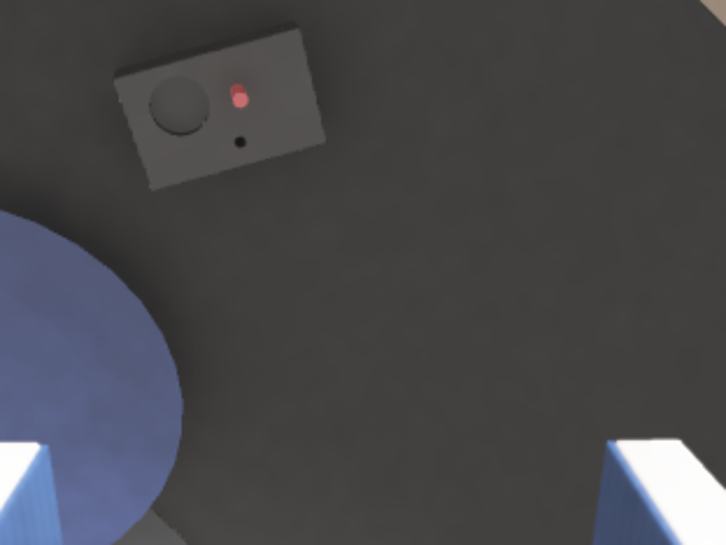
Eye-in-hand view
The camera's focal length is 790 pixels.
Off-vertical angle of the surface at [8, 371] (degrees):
90 deg
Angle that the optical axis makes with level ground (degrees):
63 deg
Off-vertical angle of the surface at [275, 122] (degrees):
90 deg
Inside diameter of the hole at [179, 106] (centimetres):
2.4cm
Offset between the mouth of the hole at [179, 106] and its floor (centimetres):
0.6cm
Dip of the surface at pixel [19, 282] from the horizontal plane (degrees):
21 deg
